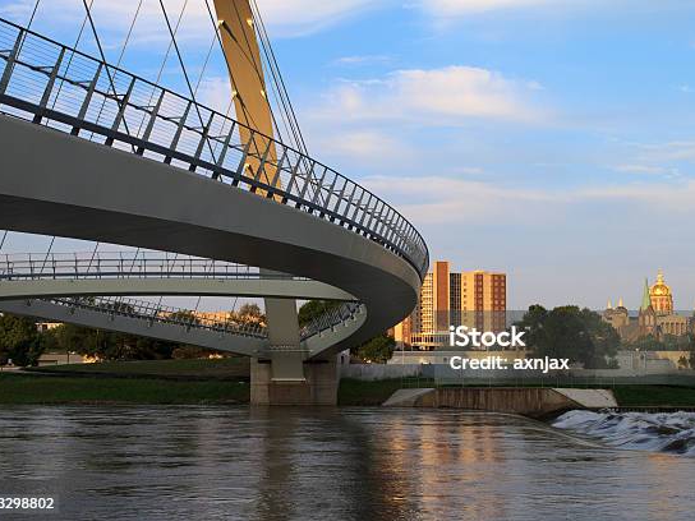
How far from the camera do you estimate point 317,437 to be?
38.6 meters

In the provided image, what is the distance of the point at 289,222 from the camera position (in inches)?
1230

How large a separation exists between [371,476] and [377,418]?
1239 inches

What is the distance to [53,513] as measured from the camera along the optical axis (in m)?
17.3

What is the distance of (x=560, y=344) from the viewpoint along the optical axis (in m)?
77.1

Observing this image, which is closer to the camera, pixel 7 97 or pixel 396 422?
pixel 7 97

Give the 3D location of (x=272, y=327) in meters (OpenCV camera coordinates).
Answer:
(-4.50, 4.04, 71.69)

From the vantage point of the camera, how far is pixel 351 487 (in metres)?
21.5

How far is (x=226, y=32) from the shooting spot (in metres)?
45.2

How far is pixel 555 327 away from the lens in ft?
257

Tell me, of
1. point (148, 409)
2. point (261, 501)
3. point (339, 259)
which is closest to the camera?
point (261, 501)

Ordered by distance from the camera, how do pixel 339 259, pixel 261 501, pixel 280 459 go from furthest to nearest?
pixel 339 259
pixel 280 459
pixel 261 501

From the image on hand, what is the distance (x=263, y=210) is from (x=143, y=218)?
19.6ft

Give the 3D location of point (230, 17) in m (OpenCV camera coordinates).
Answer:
(-4.35, -9.05, 44.32)

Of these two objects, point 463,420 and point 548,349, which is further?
point 548,349

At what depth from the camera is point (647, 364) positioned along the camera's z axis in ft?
251

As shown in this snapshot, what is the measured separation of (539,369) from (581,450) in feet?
138

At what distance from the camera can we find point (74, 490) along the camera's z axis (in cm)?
2080

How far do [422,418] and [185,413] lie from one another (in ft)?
46.1

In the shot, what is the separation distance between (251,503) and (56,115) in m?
7.63

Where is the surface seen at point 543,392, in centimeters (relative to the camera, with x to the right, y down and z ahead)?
(1116, 753, 6760)

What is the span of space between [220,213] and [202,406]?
161 feet

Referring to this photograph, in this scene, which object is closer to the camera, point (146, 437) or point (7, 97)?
point (7, 97)
